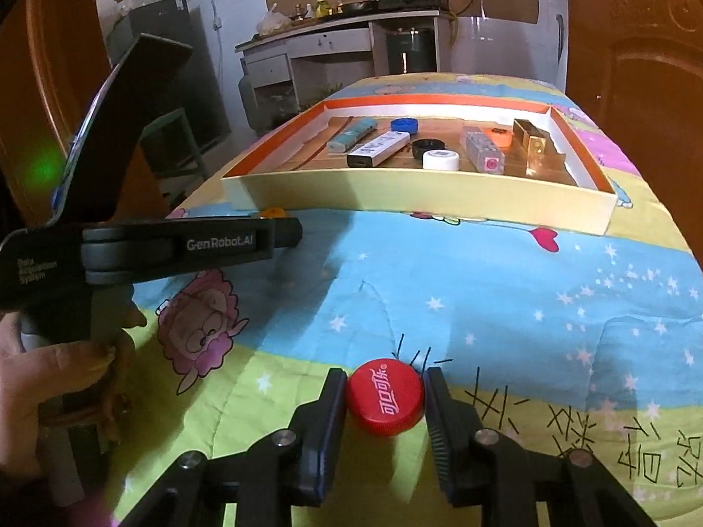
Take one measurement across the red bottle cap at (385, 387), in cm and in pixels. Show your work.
True size ≈ 3.0 cm
Endpoints: (385, 358), (385, 436)
Size in pixels = 436 − 358 = 78 px
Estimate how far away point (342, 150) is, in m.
0.29
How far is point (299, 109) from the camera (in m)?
1.57
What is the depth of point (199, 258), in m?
0.10
